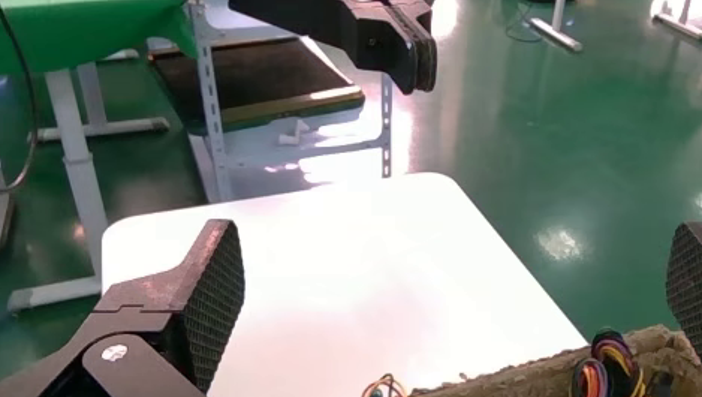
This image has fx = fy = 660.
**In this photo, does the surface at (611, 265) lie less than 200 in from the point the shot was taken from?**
yes

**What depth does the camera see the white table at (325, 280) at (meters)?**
0.826 m

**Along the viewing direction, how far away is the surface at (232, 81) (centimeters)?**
219.0 cm

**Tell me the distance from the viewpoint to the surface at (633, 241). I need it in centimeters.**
186.7 cm

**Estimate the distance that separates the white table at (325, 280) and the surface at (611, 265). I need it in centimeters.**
123.4 cm

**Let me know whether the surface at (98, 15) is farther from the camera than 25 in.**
yes

